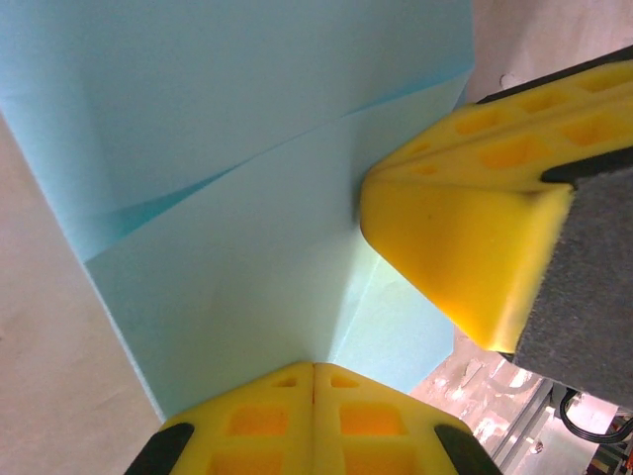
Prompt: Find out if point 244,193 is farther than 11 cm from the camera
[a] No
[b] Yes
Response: a

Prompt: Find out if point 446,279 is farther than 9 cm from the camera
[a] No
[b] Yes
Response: a

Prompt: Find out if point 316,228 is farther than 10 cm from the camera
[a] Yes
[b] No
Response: b

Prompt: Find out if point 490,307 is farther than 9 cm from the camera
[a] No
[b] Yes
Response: a

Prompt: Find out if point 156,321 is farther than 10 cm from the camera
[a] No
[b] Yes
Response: a

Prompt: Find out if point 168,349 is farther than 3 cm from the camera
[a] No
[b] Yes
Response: b

